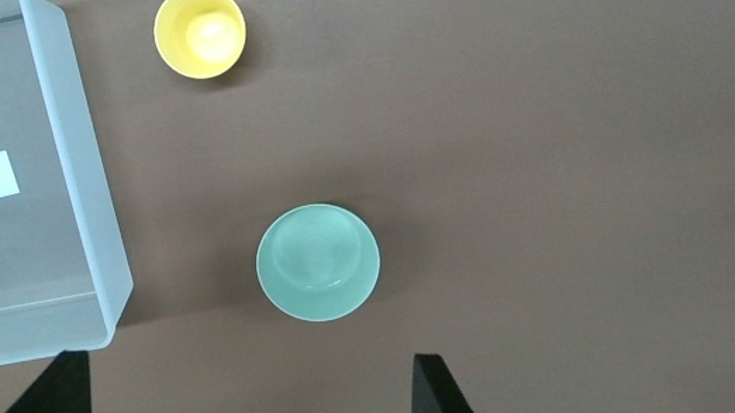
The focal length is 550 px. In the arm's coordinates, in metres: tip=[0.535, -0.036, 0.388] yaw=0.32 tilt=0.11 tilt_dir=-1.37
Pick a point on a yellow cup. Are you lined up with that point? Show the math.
Yellow cup: at (197, 28)
Spot straight below the gripper: (283, 140)
Offset right in the picture: about -0.081 m
Offset up in the picture: about 0.112 m
Picture right, in the arm's axes = (cos(yaw), sin(yaw)) = (cos(0.32), sin(0.32)) = (0.949, 0.315)
Picture up, in the arm's axes = (-sin(yaw), cos(yaw)) = (-0.315, 0.949)
Move = offset right * picture right + offset up * picture up = -0.081 * (0.949, 0.315) + 0.112 * (-0.315, 0.949) = (-0.112, 0.081) m
Goal = tip + move = (0.535, -0.036) + (-0.112, 0.081) = (0.423, 0.045) m
Length of the move = sqrt((-0.112)^2 + 0.081^2) = 0.138 m
Lined up (within 0.02 m)? 0.138 >= 0.02, so no
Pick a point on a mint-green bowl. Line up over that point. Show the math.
Mint-green bowl: at (317, 255)
Spot straight below the gripper: (283, 140)
Offset right in the picture: about 0.033 m
Offset up in the picture: about -0.124 m
Picture right, in the arm's axes = (cos(yaw), sin(yaw)) = (cos(0.32), sin(0.32)) = (0.949, 0.315)
Picture up, in the arm's axes = (-sin(yaw), cos(yaw)) = (-0.315, 0.949)
Move = offset right * picture right + offset up * picture up = 0.033 * (0.949, 0.315) + (-0.124) * (-0.315, 0.949) = (0.070, -0.107) m
Goal = tip + move = (0.535, -0.036) + (0.070, -0.107) = (0.605, -0.143) m
Length of the move = sqrt(0.070^2 + (-0.107)^2) = 0.128 m
Lined up before moving (within 0.02 m)? 0.128 >= 0.02, so no
